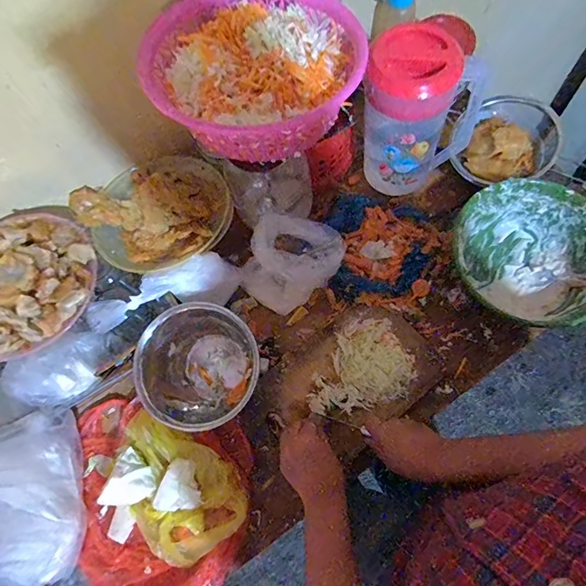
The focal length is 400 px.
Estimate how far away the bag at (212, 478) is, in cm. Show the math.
Edges: (186, 433), (186, 568)
Real span ≈ 19.0 cm
Span in the image = 568 - 433 = 135 px
Depth = focal length · real span / span in the image = 400 · 19.0 / 135 = 56.3 cm
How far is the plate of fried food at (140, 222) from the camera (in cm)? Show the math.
Edges: (92, 240), (228, 186)
Real span ≈ 22.7 cm
Span in the image = √((228 - 92)² + (240 - 186)²) = 146 px
Depth = focal length · real span / span in the image = 400 · 22.7 / 146 = 62.2 cm
